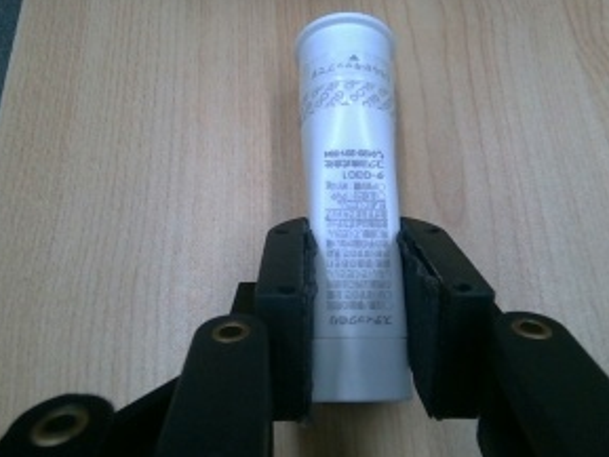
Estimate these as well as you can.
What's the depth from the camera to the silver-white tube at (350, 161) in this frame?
0.086 m
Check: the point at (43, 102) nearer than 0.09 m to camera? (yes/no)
no
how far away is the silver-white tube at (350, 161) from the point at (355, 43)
0.035 m
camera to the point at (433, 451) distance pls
0.099 m
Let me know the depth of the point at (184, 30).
0.142 m
